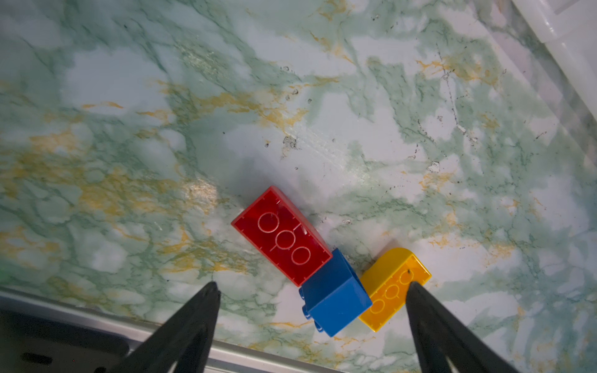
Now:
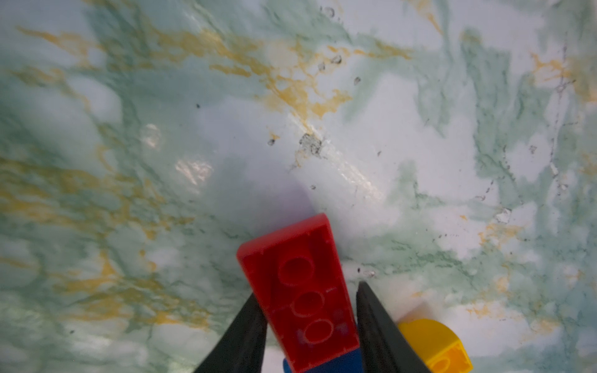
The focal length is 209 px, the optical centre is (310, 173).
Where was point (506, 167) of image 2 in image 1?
[424, 133]
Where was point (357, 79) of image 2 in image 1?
[309, 100]
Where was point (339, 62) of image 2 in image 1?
[296, 93]
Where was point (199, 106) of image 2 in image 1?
[224, 133]
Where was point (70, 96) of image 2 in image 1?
[160, 140]
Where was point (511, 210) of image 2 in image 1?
[439, 162]
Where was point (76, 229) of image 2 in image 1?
[167, 214]
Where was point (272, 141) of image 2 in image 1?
[267, 144]
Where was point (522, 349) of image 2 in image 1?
[488, 272]
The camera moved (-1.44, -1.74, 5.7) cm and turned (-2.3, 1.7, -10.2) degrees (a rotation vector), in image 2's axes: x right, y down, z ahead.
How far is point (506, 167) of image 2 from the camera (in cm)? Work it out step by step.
In image 1: (424, 133)
Lens distortion: small
With the camera's turn undone = (424, 133) rotated by (2.3, -1.7, 10.2) degrees = (423, 145)
Disparity in x = 423 - 506 = -83 px
Pixels from centre = 423 - 310 = 113 px
Depth = (focal length * move right - pixels from centre * move ahead) / disparity = (209 * (-1.44) - 113 * 5.7) / (-83) = (-300.96 - 644.1) / (-83) = -945.06 / (-83) = 11.4 cm
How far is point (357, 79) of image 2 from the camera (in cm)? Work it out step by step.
In image 1: (309, 100)
Lens distortion: small, but non-square pixels can throw off triangulation
Depth by eye: about 8.1 cm
